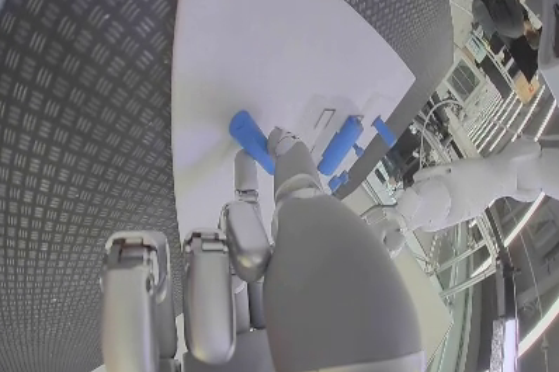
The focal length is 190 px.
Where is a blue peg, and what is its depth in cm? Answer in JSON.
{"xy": [249, 141], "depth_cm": 11.8}
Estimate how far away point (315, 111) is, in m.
0.150
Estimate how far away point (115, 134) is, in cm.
7.0
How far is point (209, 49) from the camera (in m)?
0.072
